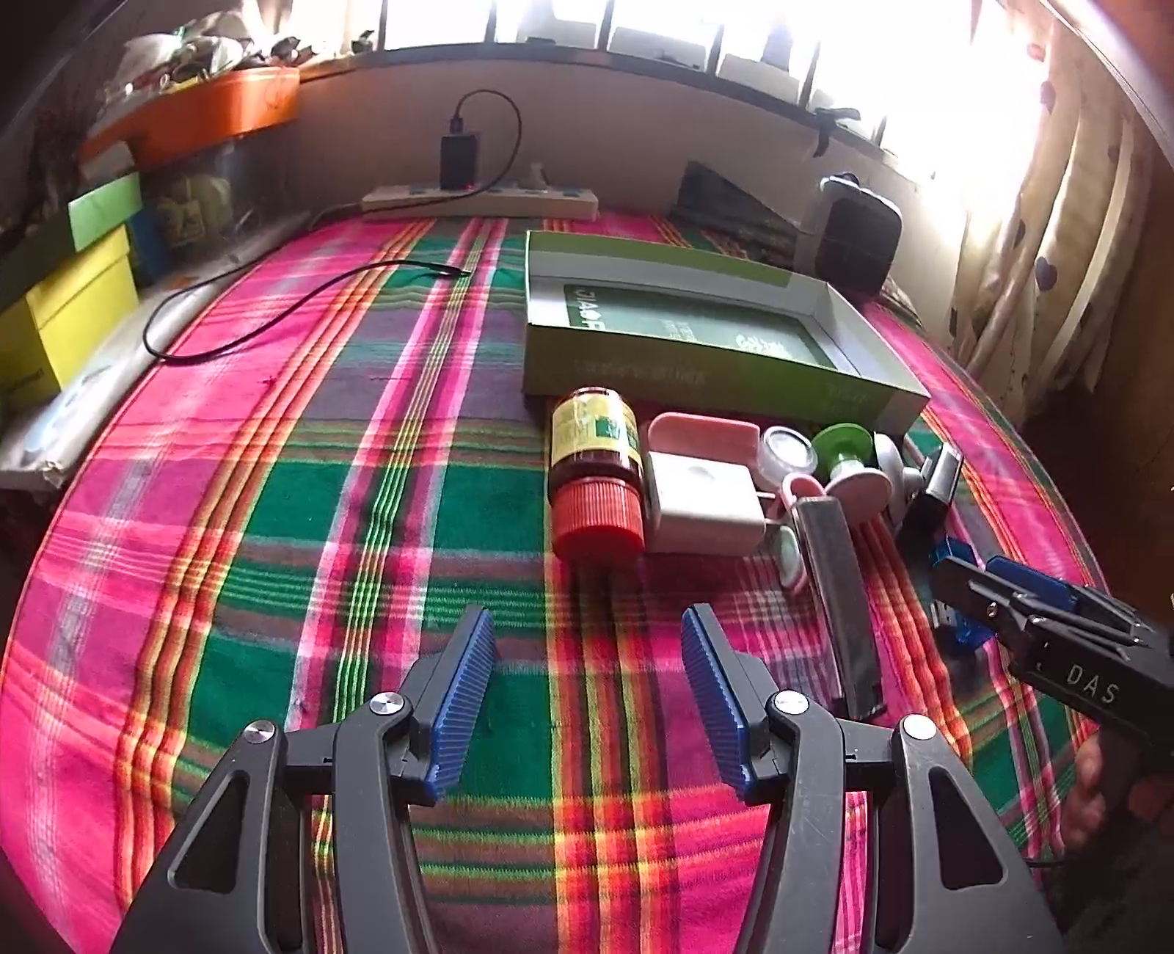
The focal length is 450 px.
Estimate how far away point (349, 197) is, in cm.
43.0
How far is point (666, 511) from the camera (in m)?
0.138
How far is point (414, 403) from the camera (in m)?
0.186
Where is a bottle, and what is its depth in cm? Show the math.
Location: (596, 472)
Opposite edges: (548, 476), (642, 475)
Apparent size = √((642 - 548)² + (476 - 475)²) = 94 px
Real size ≈ 2.9 cm
Depth = focal length · real size / apparent size = 450 · 2.9 / 94 = 13.9 cm
